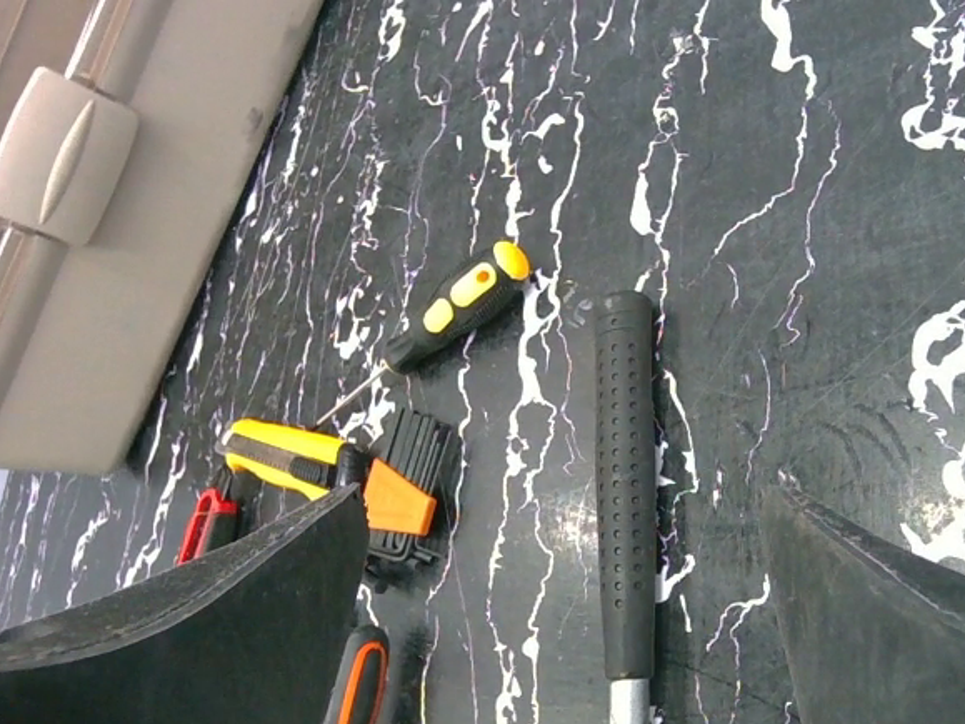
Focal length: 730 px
Question: what is distance between the black-and-yellow screwdriver at (479, 291) and the handle at (625, 474)
(Unit: centimeters)
Answer: 10.3 cm

Question: Please, the length of the handle at (625, 474) (centimeters)?
Answer: 12.5 cm

Question: Can I get the width of the handle at (625, 474) (centimeters)?
Answer: 1.9 cm

Question: Depth of the black-and-yellow screwdriver from the viewer (centimeters)?
Answer: 29.0 cm

